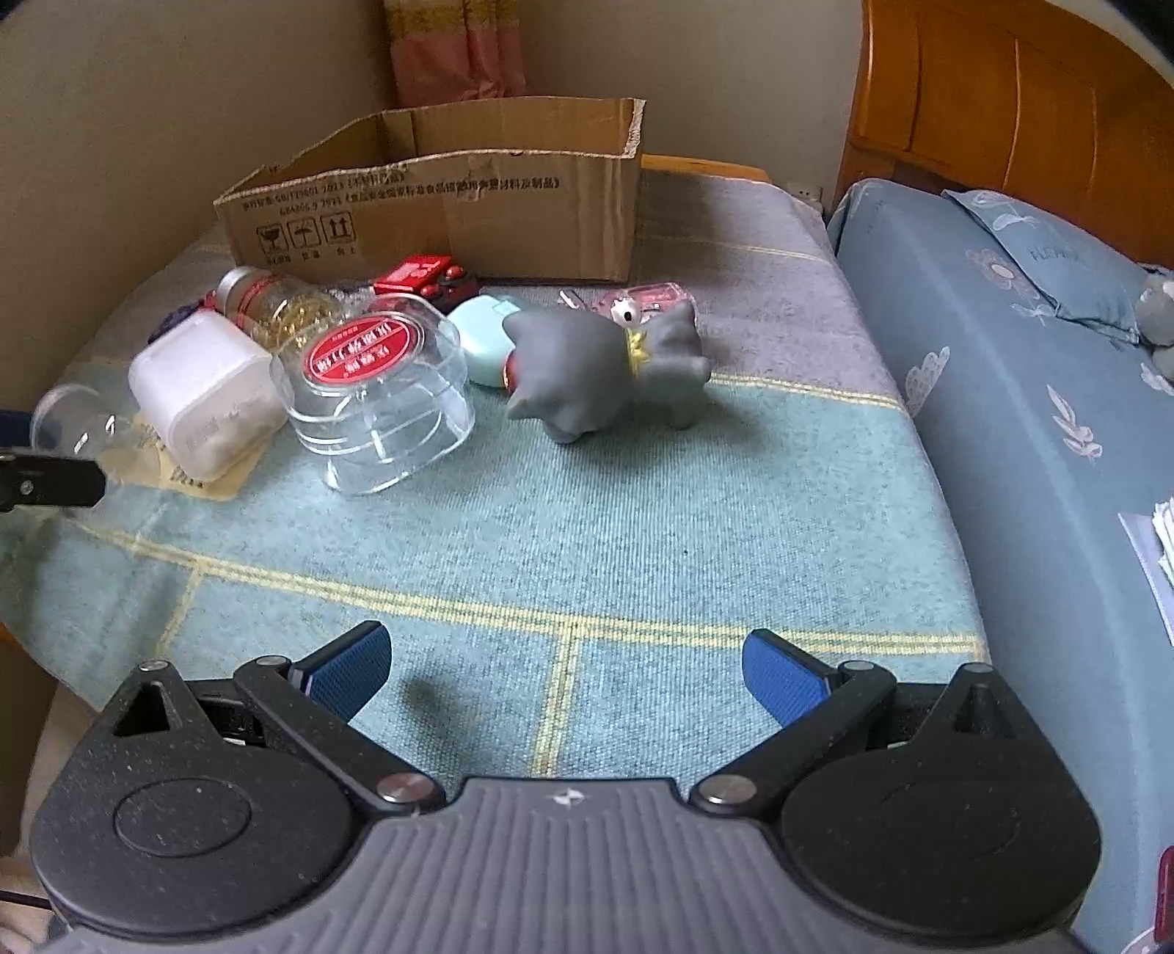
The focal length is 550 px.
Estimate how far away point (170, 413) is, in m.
0.177
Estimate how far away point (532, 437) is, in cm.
21.5
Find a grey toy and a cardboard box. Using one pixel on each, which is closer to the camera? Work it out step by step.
Grey toy: pixel (577, 365), depth ≈ 18.5 cm
Cardboard box: pixel (523, 187), depth ≈ 23.8 cm
Compare the depths: 18.5 < 23.8
Closer to the camera: grey toy
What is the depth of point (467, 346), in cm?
22.5
